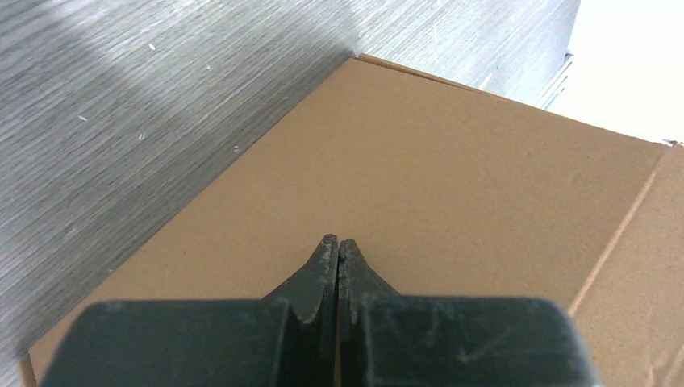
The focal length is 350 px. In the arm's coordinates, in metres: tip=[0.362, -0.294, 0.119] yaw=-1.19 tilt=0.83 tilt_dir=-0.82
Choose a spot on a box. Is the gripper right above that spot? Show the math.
Box: pixel (492, 197)
Spot straight below the gripper: (220, 159)
Gap right in the picture ≈ 0.054 m
Gap up in the picture ≈ 0.014 m (measured parallel to the ground, though from here the point appears below the landing spot)
Picture right, in the arm's axes = (cos(yaw), sin(yaw)) = (cos(-1.19), sin(-1.19)) = (0.372, -0.928)
Picture up, in the arm's axes = (-sin(yaw), cos(yaw)) = (0.928, 0.372)
Move = gap right × picture right + gap up × picture up = 0.054 × (0.372, -0.928) + 0.014 × (0.928, 0.372) = (0.033, -0.045) m
Target = tip + move = (0.362, -0.294) + (0.033, -0.045) = (0.395, -0.339) m
Distance to move = √(0.033² + (-0.045)²) = 0.056 m
Lined up (within 0.02 m)? 0.056 ≥ 0.02, so no
